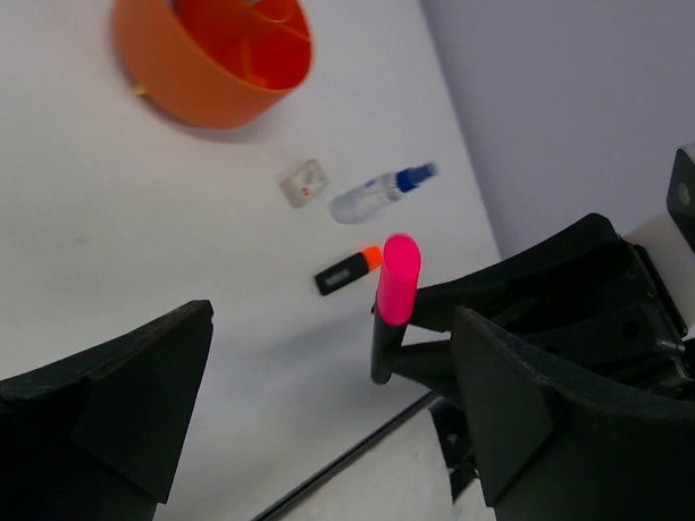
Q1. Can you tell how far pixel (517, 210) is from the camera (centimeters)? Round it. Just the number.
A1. 81

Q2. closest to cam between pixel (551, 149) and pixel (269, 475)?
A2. pixel (269, 475)

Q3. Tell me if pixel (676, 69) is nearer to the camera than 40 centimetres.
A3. No.

